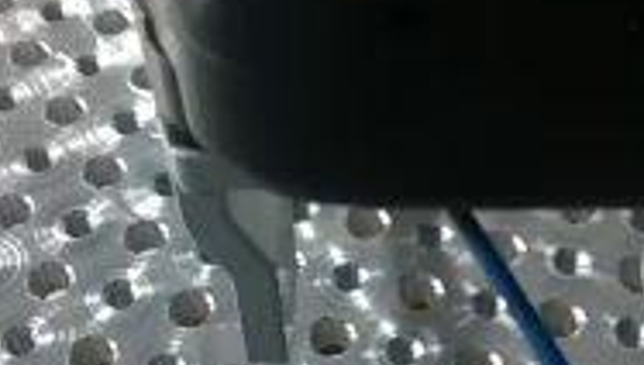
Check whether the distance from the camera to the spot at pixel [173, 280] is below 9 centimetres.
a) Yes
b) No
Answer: b)
